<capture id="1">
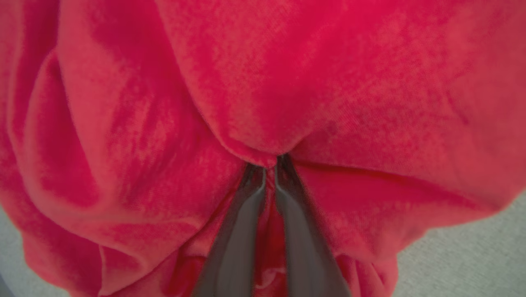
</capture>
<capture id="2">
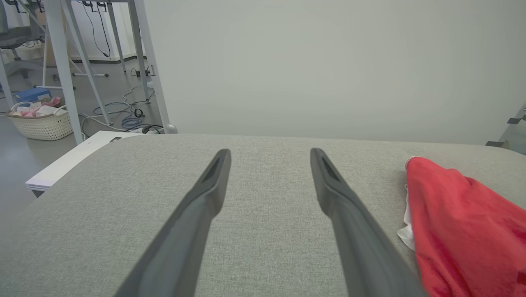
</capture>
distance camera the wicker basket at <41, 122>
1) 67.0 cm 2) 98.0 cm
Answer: 2)
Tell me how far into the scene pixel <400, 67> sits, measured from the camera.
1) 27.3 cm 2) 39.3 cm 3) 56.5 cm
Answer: 3)
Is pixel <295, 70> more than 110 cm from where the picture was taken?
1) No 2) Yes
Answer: 1)
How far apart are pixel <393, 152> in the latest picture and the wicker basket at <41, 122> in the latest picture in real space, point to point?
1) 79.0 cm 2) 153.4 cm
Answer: 2)
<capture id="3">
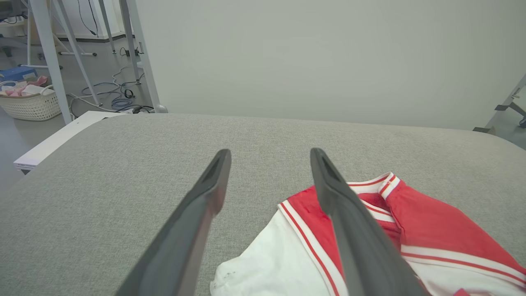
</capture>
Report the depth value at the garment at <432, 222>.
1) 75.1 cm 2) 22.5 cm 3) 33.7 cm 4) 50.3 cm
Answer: 2)
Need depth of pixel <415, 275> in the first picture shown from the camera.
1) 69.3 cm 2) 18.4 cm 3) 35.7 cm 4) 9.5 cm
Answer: 4)
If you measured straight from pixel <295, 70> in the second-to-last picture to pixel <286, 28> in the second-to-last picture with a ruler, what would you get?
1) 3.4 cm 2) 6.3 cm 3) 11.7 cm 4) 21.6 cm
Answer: 3)
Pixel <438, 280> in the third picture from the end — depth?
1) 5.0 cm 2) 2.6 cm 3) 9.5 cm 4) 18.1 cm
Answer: 3)
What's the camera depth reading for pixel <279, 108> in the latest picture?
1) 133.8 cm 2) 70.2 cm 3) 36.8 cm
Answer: 2)
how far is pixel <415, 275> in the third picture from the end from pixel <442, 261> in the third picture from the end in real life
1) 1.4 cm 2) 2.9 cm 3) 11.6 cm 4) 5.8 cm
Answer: 1)
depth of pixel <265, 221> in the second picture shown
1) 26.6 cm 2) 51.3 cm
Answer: 1)
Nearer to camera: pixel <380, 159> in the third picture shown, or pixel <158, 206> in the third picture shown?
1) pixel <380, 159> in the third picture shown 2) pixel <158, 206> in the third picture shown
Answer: 2)
